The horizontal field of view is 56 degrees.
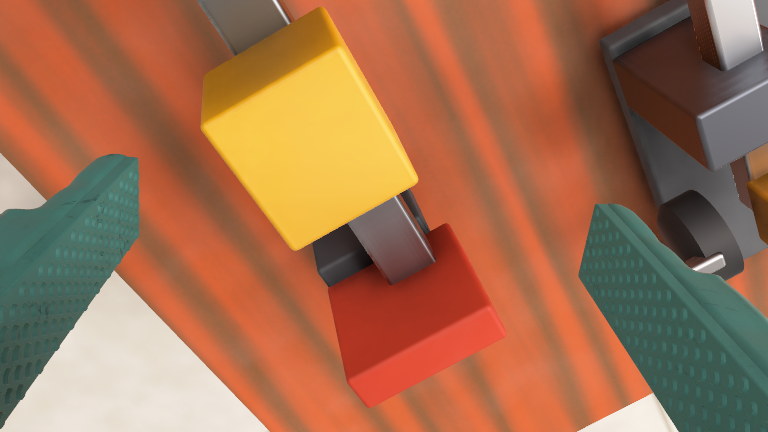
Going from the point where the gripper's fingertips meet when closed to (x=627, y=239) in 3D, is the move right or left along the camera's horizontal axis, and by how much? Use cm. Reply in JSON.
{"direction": "right", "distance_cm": 6.7}

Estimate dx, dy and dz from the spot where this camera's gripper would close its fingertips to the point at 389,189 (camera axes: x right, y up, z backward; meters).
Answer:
(0.006, 0.009, -0.008)

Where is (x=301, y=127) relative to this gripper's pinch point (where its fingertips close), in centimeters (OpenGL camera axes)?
(-1.8, 2.5, 0.7)

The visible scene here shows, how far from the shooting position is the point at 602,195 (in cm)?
38.0

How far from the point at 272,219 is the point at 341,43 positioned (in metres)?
0.055

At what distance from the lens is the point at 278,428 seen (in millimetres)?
421

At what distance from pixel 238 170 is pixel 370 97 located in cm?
4.2

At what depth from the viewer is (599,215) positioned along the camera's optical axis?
20.4 centimetres

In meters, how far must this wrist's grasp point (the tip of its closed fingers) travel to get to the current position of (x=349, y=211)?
0.011

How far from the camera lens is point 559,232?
1.271 ft

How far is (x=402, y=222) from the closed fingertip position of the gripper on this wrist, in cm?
7.0

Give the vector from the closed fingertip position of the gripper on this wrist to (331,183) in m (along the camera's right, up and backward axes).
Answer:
(-0.011, 0.010, -0.003)

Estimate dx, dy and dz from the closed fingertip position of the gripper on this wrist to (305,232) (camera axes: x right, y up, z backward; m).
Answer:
(-0.019, -0.004, -0.010)

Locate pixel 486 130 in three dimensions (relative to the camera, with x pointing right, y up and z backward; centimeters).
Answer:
(4.9, 4.1, -34.7)

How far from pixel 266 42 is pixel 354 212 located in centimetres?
6.0

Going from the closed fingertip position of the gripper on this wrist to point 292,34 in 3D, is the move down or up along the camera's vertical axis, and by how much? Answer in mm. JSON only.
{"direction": "up", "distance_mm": 55}

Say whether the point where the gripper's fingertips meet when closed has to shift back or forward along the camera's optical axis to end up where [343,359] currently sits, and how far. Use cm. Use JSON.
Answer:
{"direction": "forward", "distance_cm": 6.5}

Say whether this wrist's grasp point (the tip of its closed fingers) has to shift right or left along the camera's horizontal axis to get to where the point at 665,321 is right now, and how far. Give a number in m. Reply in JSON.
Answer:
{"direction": "right", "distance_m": 0.067}

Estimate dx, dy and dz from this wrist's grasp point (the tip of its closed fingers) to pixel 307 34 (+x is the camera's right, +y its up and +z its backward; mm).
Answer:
(-18, 54, -2)

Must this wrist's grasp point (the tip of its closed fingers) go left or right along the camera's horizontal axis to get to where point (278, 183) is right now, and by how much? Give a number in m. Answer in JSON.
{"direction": "left", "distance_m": 0.026}
